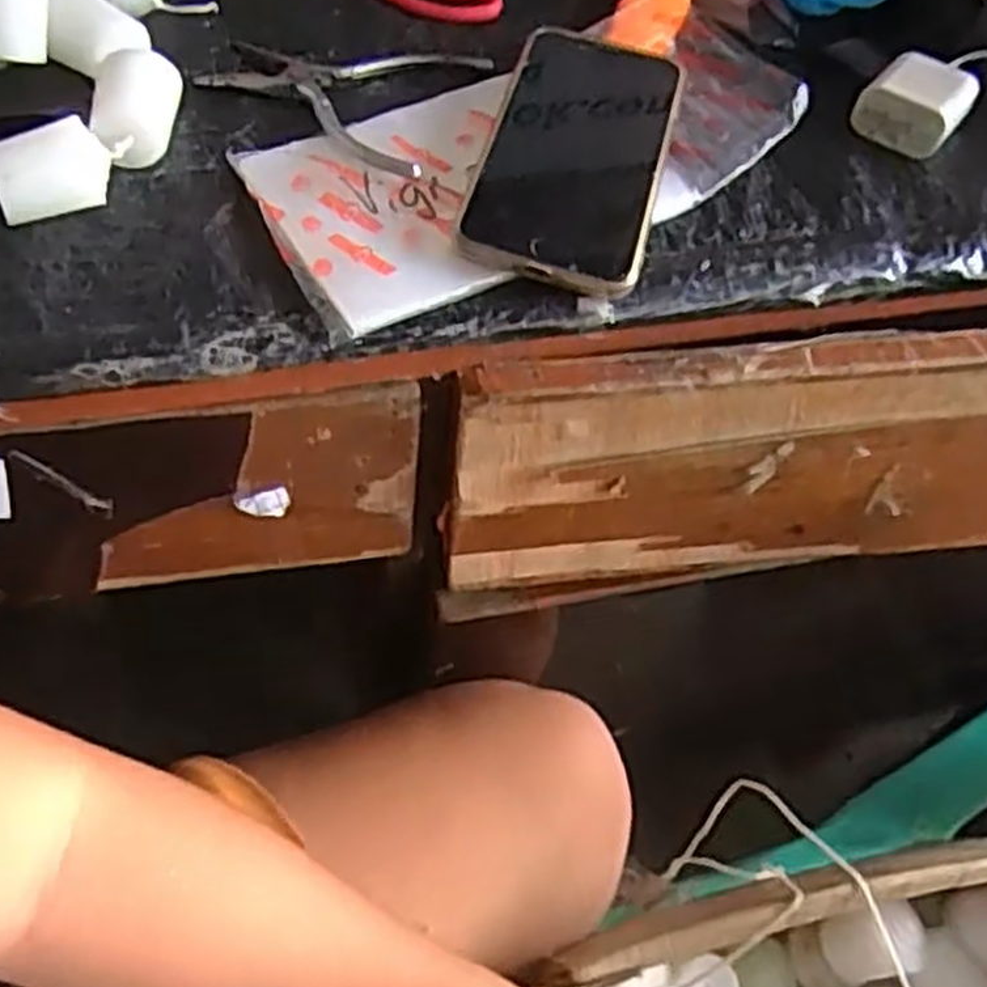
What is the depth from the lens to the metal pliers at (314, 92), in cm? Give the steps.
Edge pixels: (236, 53), (494, 66)
Real size parallel to the image plane ~ 12.8 cm
Size in the image = sqrt((494 - 236)**2 + (66 - 53)**2) = 258 px
Focal length ~ 1010 px
Depth = focal length * real size / size in the image = 1010 * 12.8 / 258 = 50.1 cm
